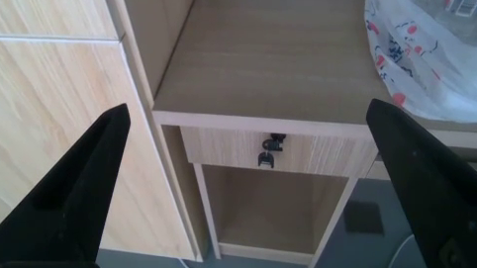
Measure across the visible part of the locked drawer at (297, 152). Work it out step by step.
True span ~ 28.1 cm
Opposite edges: (185, 144), (373, 159)
Span in pixels = sqrt((373 - 185)**2 + (159 - 144)**2) = 189 px
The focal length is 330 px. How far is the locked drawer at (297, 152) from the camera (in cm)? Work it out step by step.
Distance = focal length * true span / span in pixels = 330 * 28.1 / 189 = 49.1 cm
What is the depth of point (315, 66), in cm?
47.7
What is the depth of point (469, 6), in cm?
45.7
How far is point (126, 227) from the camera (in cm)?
75.1
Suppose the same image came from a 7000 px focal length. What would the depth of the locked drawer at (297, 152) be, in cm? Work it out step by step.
Distance = focal length * true span / span in pixels = 7000 * 28.1 / 189 = 1040.7 cm
